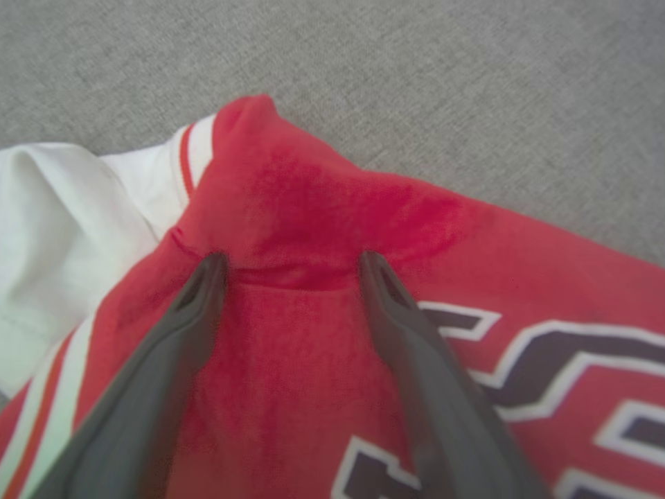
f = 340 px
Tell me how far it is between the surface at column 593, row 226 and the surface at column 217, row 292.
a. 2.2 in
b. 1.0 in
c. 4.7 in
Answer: c. 4.7 in
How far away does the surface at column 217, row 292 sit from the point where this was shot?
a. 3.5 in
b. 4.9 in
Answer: a. 3.5 in
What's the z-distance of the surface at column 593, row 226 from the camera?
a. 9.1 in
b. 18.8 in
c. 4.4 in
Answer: c. 4.4 in
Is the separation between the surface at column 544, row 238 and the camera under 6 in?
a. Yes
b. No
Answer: a. Yes
